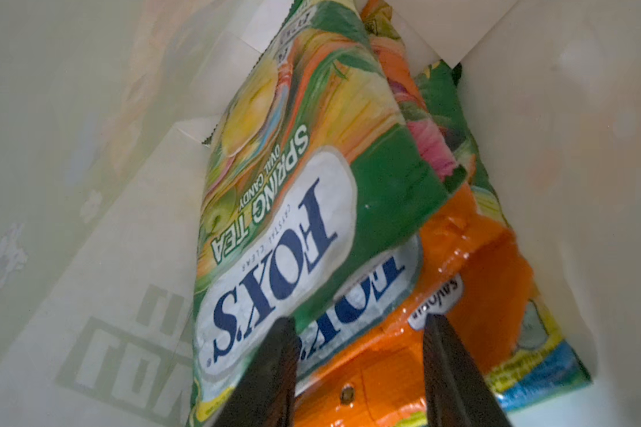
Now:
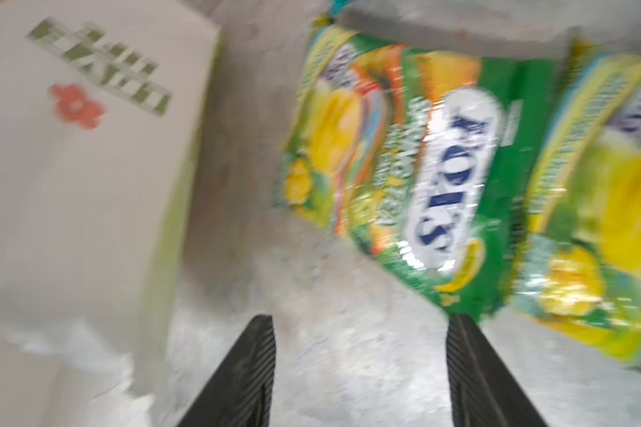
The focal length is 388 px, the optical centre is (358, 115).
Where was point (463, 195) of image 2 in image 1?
out of view
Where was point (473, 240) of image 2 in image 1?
out of view
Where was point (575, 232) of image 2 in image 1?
moved
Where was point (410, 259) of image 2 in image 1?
out of view
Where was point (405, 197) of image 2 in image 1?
out of view
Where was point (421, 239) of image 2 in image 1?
out of view
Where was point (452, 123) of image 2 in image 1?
out of view
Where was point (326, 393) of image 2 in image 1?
out of view
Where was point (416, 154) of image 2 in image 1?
out of view
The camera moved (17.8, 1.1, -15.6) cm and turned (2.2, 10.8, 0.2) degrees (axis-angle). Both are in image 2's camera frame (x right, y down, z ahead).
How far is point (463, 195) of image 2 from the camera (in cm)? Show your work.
In image 1: out of view, so can't triangulate
Estimated depth ≈ 21.4 cm
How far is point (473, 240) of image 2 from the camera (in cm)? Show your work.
In image 1: out of view, so can't triangulate
Estimated depth ≈ 21.0 cm
